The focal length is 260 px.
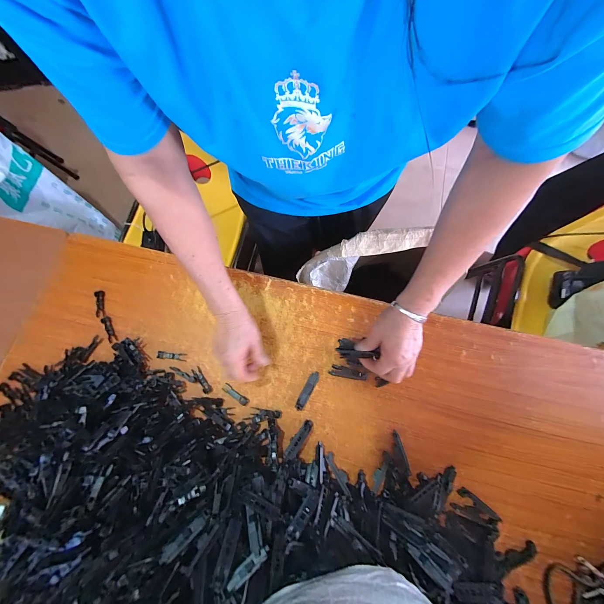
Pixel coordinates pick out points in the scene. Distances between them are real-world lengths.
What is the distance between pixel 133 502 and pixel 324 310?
1.414ft

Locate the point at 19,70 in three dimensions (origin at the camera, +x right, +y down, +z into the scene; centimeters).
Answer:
(-151.5, -124.3, 141.1)

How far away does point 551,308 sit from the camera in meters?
0.740

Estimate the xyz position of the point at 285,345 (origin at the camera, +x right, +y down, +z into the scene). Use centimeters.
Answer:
(-3.4, 8.7, 52.5)

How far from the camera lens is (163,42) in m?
0.176

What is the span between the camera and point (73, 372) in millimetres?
482

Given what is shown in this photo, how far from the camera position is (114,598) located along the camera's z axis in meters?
0.347

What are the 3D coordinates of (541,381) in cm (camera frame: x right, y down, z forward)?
(46.6, 15.5, 51.2)

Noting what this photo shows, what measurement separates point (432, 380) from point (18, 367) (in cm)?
78.7

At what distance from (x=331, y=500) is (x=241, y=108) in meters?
0.523

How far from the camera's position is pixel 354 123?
0.817ft

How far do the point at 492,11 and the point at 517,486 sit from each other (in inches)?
25.82

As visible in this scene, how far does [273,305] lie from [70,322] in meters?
0.403

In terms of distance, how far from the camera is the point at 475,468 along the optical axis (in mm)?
480

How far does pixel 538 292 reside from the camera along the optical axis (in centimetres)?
75.9

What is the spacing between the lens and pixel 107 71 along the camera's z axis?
0.674ft

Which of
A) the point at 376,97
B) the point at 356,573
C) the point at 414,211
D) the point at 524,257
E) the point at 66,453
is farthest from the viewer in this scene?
the point at 414,211

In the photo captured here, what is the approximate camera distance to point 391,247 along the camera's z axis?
1.932 feet

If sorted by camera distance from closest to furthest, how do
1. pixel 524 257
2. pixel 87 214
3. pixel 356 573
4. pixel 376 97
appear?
pixel 376 97
pixel 356 573
pixel 524 257
pixel 87 214

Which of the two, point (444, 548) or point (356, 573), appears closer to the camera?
point (356, 573)

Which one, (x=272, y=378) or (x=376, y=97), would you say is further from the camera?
(x=272, y=378)

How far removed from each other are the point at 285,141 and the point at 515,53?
171mm

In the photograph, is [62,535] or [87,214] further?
[87,214]
